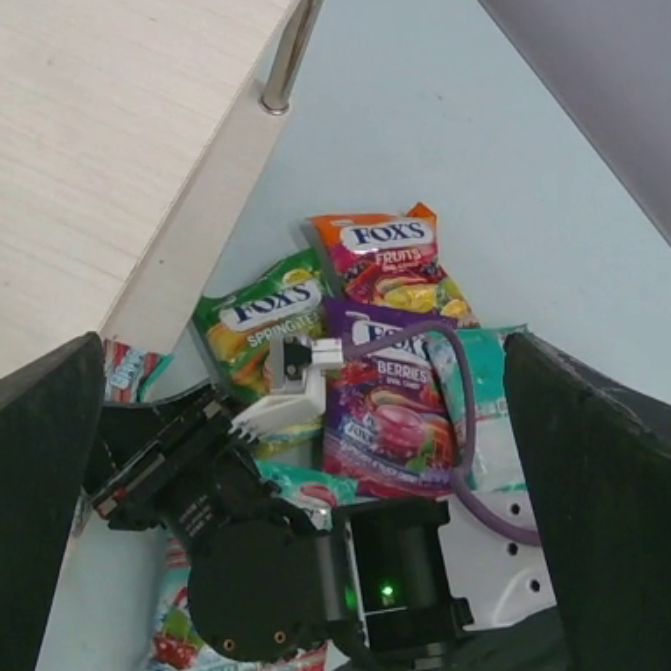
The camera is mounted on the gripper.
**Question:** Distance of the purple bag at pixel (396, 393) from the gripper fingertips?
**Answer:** Around 44.2 centimetres to the purple bag at pixel (396, 393).

